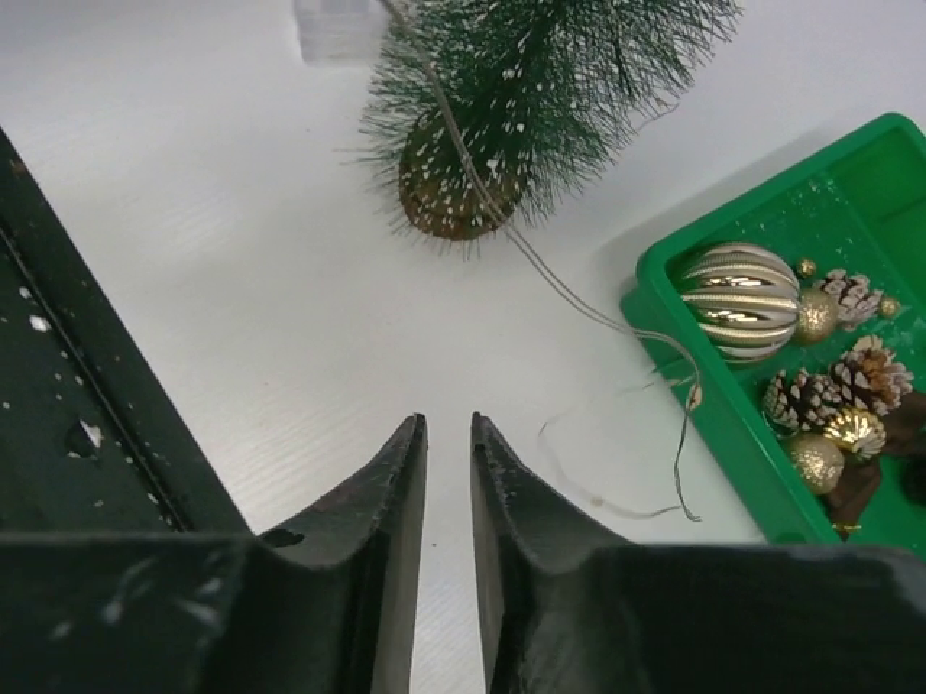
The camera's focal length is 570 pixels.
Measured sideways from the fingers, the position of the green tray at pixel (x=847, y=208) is 29 cm right.
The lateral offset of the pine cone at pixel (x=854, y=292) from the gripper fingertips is 26 cm right.
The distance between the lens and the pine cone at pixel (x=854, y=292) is 36 cm.
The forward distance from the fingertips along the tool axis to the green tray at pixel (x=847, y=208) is 27 cm.
